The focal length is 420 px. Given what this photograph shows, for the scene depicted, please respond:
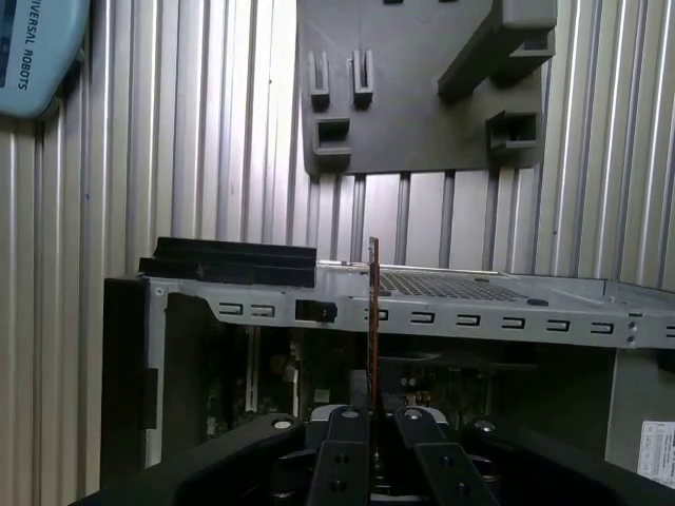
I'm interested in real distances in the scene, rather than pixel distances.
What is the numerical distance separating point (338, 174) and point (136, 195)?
17.4 centimetres

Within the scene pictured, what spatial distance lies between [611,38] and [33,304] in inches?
21.86

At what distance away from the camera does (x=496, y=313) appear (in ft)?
0.654

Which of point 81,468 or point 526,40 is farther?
point 81,468

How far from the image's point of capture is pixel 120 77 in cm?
34.8

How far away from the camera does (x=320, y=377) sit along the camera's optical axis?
36.2 cm

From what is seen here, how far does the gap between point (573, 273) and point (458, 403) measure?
0.509 ft

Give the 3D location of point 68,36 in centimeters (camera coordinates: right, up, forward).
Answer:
(-20.7, 16.9, 31.5)

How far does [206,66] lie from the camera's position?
1.149ft

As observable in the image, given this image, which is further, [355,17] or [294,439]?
[355,17]

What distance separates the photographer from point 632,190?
0.367m

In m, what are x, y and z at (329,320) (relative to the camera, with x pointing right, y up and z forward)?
(-0.004, -0.030, 0.197)

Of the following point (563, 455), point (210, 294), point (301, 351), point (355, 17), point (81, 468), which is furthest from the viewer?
point (81, 468)

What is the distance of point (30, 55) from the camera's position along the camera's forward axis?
31.5 centimetres

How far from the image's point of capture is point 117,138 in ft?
1.153

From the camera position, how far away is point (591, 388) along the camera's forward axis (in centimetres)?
23.7

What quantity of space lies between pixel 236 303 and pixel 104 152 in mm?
245
